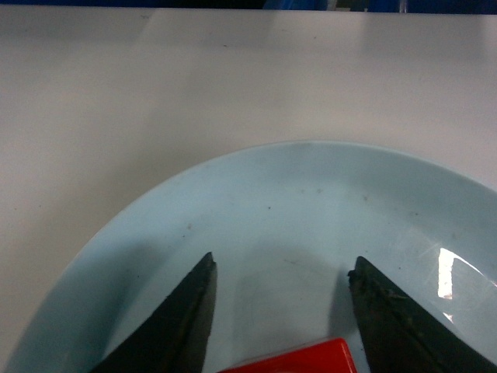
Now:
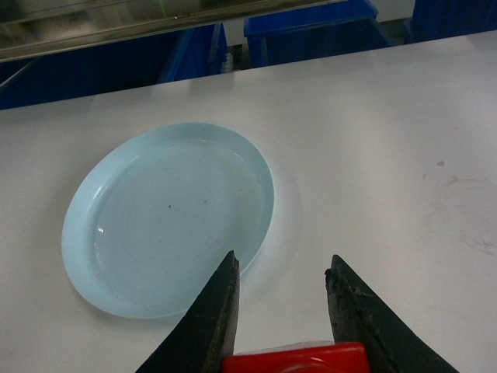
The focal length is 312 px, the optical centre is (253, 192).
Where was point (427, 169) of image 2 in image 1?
out of view
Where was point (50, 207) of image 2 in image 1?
[20, 245]
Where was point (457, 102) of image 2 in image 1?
out of view
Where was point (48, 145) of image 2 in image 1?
[56, 86]
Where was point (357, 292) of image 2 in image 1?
on the gripper
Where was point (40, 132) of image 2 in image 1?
[51, 54]
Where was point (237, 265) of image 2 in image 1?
on the gripper
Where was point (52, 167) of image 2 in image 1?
[50, 139]
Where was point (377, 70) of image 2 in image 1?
out of view
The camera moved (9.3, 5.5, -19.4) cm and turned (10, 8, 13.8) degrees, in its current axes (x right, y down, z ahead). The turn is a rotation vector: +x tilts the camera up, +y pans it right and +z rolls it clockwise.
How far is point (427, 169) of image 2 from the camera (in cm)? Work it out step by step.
Match in image 1: out of view, so can't triangulate
Depth ≈ 26.9 cm
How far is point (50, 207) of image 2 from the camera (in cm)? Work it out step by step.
Match in image 1: (20, 245)
Lens distortion: small
Corrected for the turn = (20, 245) rotated by (-10, -8, -13.8) degrees = (-44, 387)
Disparity in y = 387 − 207 = 180 px
Pixels from centre = 387 − 192 = 195 px
Depth = (focal length × move down − pixels from centre × move ahead) / disparity = (312 × 5.5 − 195 × (-19.4)) / 180 = (1716 − (-3783)) / 180 = 5499 / 180 = 30.6 cm
